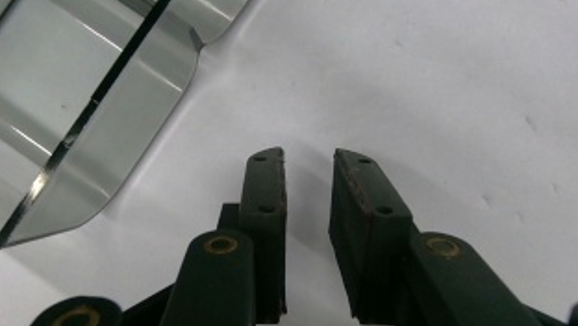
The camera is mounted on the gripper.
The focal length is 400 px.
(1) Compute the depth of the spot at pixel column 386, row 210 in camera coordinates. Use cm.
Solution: The range from the camera to the spot at pixel column 386, row 210 is 7.5 cm.
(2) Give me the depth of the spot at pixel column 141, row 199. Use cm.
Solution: The camera is separated from the spot at pixel column 141, row 199 by 11.9 cm.
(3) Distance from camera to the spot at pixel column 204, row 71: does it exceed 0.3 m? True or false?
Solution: False.
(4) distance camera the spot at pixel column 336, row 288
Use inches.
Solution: The spot at pixel column 336, row 288 has a depth from the camera of 4.7 in.
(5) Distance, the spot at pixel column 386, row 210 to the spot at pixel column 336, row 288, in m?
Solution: As the crow flies, the spot at pixel column 386, row 210 to the spot at pixel column 336, row 288 is 0.053 m.
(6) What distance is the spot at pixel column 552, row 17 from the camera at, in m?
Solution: Relative to the camera, the spot at pixel column 552, row 17 sits at a depth of 0.126 m.
